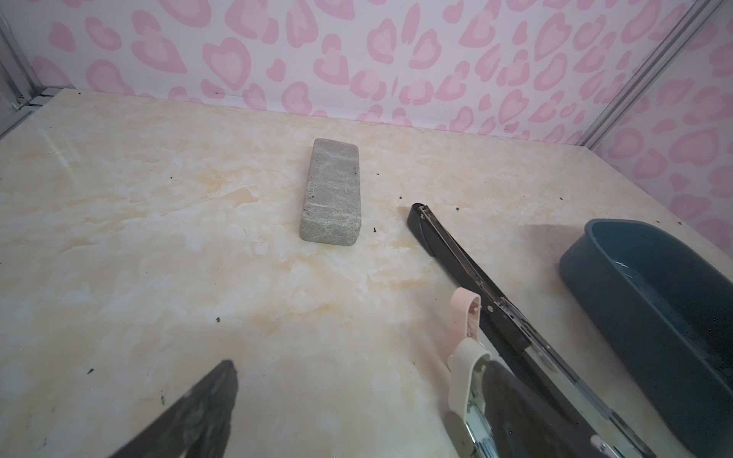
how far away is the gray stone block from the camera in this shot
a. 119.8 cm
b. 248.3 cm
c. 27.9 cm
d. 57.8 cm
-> c
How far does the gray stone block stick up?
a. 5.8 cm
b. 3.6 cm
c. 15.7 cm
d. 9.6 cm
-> b
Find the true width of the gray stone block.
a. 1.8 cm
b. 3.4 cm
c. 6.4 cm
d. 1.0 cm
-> c
